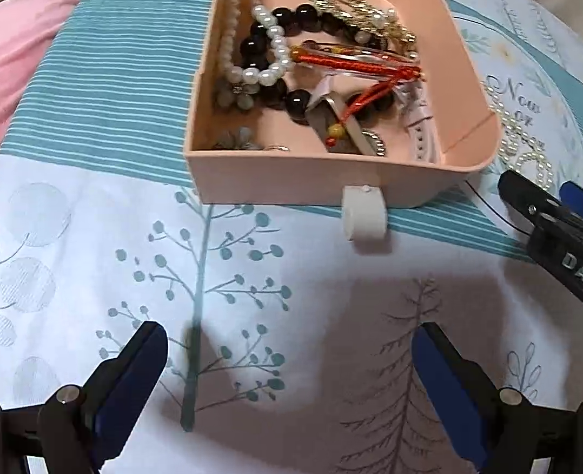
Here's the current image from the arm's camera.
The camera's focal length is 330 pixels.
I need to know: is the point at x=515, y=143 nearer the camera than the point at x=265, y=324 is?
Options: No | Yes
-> No
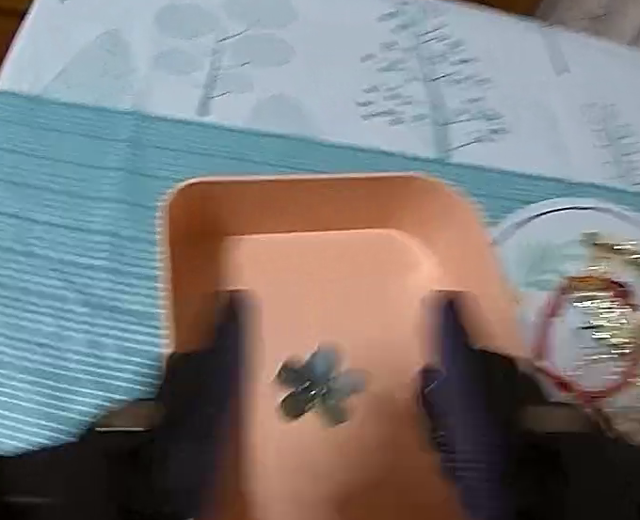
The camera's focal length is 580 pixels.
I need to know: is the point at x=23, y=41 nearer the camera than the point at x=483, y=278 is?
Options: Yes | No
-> No
